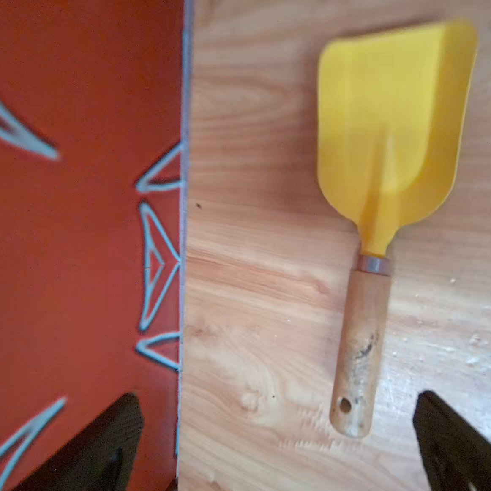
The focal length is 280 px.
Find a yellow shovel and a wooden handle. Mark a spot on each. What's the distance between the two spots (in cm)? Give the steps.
Yellow shovel: at (393, 78), depth: about 14.5 cm
Wooden handle: at (364, 312), depth: about 14.5 cm
Gap in the image plane: about 11.3 cm
Depth gap = 14.5 - 14.5 = 0.0 cm
Total distance = sqrt(gap in the image plane^2 + depth gap^2) = sqrt(11.3^2 + 0.0^2) = 11.3 cm
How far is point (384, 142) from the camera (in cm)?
14.9
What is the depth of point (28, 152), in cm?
15.2
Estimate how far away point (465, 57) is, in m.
0.133
